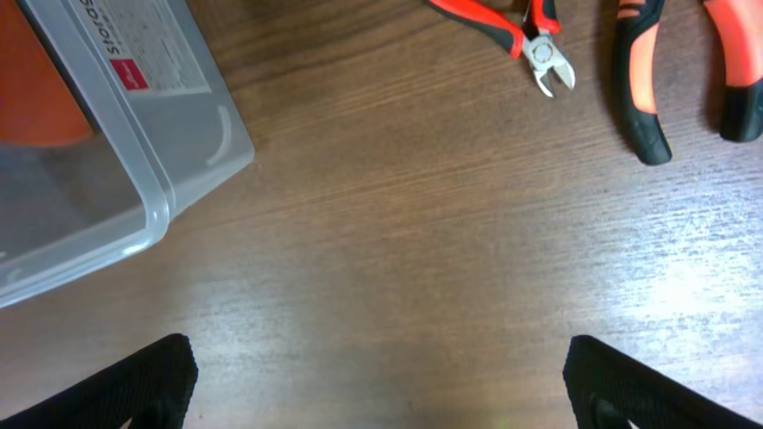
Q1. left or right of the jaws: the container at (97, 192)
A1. For the container at (97, 192), it's left.

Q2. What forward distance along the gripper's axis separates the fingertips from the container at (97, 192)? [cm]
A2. 17.9 centimeters more.

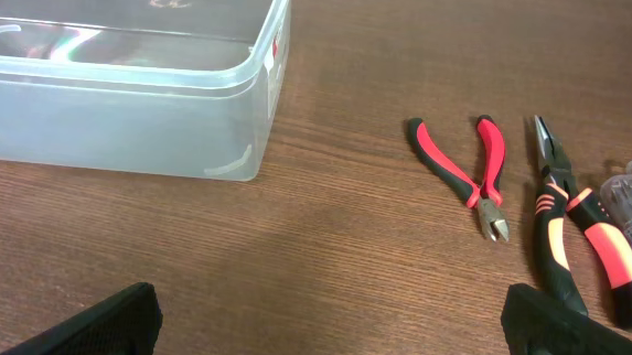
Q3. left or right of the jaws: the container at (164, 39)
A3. For the container at (164, 39), it's left.

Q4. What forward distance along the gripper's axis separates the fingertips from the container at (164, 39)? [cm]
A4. 29.1 centimeters more.

